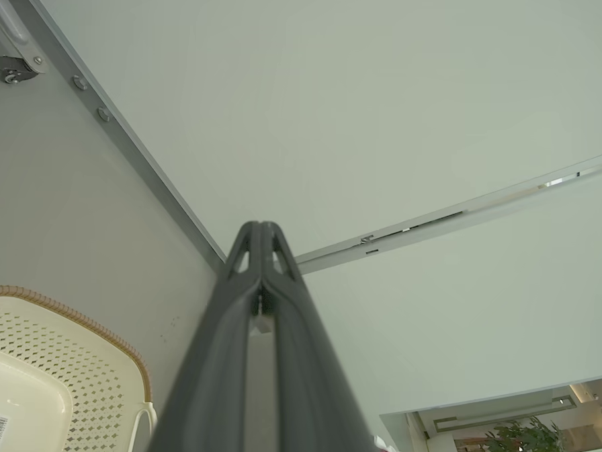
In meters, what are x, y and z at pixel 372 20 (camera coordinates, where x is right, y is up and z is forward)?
(0.135, 0.387, 0.628)

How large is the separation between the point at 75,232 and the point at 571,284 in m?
1.329

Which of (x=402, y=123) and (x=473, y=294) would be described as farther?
(x=473, y=294)

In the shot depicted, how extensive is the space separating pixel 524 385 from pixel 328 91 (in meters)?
1.385

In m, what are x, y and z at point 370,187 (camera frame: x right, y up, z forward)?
(0.170, 0.095, 0.853)

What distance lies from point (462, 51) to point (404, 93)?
12.4cm

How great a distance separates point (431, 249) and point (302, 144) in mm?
481

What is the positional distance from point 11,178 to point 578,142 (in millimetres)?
1151

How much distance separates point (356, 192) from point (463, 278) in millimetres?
452

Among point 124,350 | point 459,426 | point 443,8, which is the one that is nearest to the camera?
point 124,350

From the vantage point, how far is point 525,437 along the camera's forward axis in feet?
14.405

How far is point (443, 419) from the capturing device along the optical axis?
15.277 ft

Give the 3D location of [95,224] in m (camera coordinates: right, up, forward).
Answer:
(-0.426, 0.001, 0.632)

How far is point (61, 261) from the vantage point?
532 millimetres

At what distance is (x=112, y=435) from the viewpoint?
43.5 centimetres

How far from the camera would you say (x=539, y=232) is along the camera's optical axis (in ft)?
3.128

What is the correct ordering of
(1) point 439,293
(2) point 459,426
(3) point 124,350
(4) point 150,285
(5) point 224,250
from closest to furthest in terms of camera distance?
(3) point 124,350 → (4) point 150,285 → (5) point 224,250 → (1) point 439,293 → (2) point 459,426

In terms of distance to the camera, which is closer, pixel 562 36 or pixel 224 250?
pixel 562 36

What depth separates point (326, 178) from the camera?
83.2 cm

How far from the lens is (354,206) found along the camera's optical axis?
0.887 m

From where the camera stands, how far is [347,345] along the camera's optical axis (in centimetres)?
123.1

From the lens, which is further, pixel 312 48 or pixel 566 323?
pixel 566 323

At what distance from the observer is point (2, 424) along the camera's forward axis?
374mm
